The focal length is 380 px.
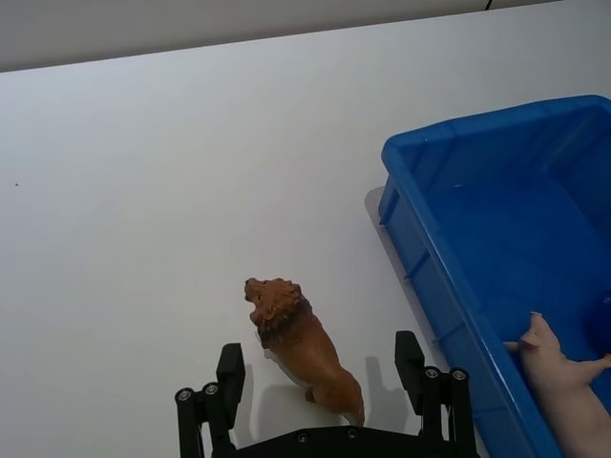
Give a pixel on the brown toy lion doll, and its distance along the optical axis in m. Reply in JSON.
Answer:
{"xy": [301, 347], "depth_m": 0.190}

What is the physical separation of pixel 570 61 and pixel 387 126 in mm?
240

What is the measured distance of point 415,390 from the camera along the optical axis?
0.16m

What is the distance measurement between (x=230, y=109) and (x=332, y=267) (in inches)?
7.12

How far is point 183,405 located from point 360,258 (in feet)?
0.53

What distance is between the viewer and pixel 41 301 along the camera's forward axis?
249mm

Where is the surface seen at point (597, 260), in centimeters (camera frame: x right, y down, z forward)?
(21.9, 2.8, 28.1)

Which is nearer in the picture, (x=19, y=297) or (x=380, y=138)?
(x=19, y=297)

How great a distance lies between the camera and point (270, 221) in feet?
0.95

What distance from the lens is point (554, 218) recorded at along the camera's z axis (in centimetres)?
29.9

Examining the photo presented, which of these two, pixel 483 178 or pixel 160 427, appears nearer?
pixel 160 427

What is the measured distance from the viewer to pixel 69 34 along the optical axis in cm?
35.6

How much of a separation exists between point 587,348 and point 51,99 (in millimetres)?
478

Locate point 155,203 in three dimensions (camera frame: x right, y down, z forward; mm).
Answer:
(-118, -15, 291)

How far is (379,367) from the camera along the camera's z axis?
241 millimetres

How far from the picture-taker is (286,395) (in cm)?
23.2

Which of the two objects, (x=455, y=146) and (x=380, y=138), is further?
(x=380, y=138)

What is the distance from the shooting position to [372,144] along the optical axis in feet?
1.10

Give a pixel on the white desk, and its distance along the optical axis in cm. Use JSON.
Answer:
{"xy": [124, 191], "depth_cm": 29.6}
